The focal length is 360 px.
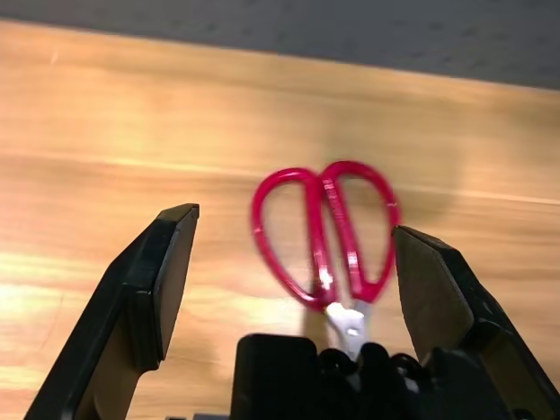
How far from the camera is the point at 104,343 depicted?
63 mm

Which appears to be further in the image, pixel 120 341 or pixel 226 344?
pixel 226 344

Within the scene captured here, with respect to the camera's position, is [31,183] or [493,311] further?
[31,183]

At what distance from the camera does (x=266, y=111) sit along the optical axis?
23.8 centimetres

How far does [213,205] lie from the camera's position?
0.209 meters

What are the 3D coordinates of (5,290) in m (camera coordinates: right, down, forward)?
(-0.144, 0.042, 0.183)

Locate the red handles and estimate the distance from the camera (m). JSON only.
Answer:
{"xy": [316, 227], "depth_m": 0.199}

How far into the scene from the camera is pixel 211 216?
0.207 meters

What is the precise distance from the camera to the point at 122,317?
0.071 metres

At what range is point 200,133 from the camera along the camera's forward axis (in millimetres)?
229

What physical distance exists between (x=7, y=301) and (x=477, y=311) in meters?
0.213

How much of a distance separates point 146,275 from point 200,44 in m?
0.210

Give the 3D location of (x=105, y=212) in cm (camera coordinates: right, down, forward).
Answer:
(-10.1, 0.2, 20.3)

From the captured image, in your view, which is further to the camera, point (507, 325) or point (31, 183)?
point (31, 183)

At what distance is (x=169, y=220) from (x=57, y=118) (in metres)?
0.182

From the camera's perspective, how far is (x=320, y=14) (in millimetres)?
224

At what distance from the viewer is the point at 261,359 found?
0.200 feet

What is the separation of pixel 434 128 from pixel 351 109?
0.190 ft
